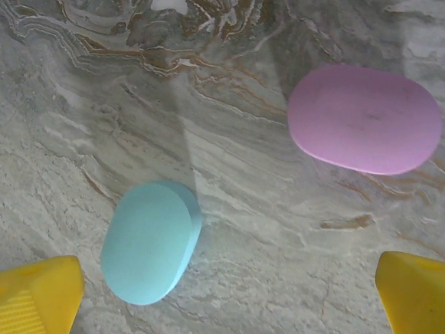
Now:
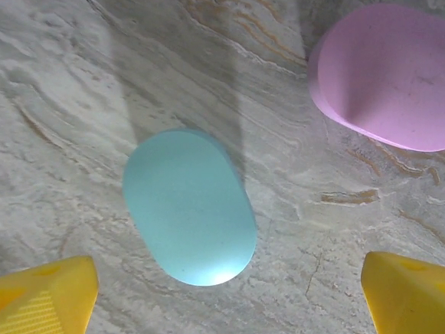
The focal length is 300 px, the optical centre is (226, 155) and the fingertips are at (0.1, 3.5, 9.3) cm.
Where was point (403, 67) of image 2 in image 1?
[352, 109]
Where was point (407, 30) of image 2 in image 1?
[352, 81]
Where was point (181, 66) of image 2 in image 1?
[195, 129]
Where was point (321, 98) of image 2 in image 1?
[295, 141]
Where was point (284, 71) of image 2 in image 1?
[273, 123]
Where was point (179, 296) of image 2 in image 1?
[208, 322]
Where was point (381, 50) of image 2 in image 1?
[333, 98]
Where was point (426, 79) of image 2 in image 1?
[373, 116]
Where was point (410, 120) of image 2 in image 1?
[369, 150]
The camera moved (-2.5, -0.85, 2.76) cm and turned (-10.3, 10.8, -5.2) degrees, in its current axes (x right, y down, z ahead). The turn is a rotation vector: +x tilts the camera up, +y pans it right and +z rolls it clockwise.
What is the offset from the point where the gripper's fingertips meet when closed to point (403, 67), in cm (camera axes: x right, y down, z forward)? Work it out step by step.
In image 1: (352, 109)
Lens distortion: small
Corrected for the turn = (352, 109) rotated by (10.3, -10.8, 5.2) degrees = (299, 65)
Parallax in x = 299 − 403 = -104 px
Pixels from centre = 299 − 226 = 73 px
Depth = (focal length × move right − pixels from centre × move ahead) ÷ parallax = (300 × (-2.5) − 73 × 2.76) ÷ (-104) = (-750 − 201.48) ÷ (-104) = -951.48 ÷ (-104) = 9.1 cm
Right of the camera = (x − centre x) × depth ÷ focal length = (403 − 226) × 9.1 ÷ 300 = 5.4 cm
Down from the camera = (y − centre y) × depth ÷ focal length = (67 − 155) × 9.1 ÷ 300 = -2.7 cm
Offset = (right, down, depth) − fingertips = (5.4, -2.7, 9.1) − (0.1, 3.5, 9.3) = (5.3, -6.2, -0.2) cm
Between the fingers? no
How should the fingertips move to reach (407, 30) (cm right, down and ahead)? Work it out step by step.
In image 1: (352, 81)
Lens distortion: small
Corrected for the turn = (352, 81) rotated by (10.3, -10.8, 5.2) degrees = (303, 37)
Parallax in x = 303 − 407 = -104 px
Pixels from centre = 303 − 226 = 77 px
Depth = (focal length × move right − pixels from centre × move ahead) ÷ parallax = (300 × (-2.5) − 77 × 2.76) ÷ (-104) = (-750 − 212.52) ÷ (-104) = -962.52 ÷ (-104) = 9.3 cm
Right of the camera = (x − centre x) × depth ÷ focal length = (407 − 226) × 9.3 ÷ 300 = 5.6 cm
Down from the camera = (y − centre y) × depth ÷ focal length = (30 − 155) × 9.3 ÷ 300 = -3.9 cm
Offset = (right, down, depth) − fingertips = (5.6, -3.9, 9.3) − (0.1, 3.5, 9.3) = (5.5, -7.4, 0.0) cm
Between the fingers? no
